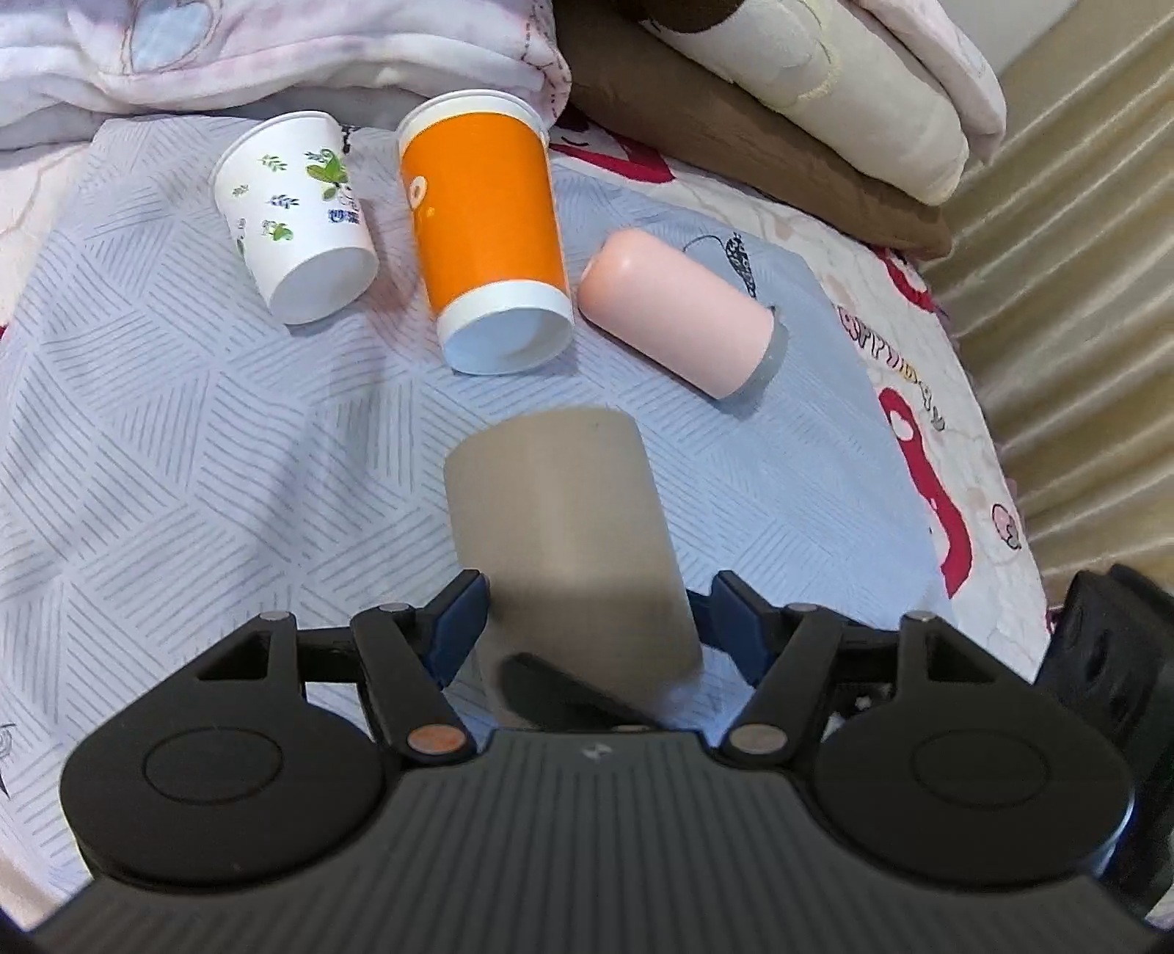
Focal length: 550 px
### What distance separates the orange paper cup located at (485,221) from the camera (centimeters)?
Somewhere near 22.3 centimeters.

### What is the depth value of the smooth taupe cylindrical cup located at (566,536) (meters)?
Around 0.146 meters.

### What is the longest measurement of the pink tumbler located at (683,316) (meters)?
My estimate is 0.119 meters.

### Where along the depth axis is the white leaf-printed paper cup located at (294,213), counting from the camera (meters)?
I'd estimate 0.181 meters.

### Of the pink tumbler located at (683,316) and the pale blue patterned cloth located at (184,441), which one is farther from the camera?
The more distant is the pink tumbler.

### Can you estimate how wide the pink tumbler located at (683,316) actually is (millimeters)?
Looks like 61 millimeters.

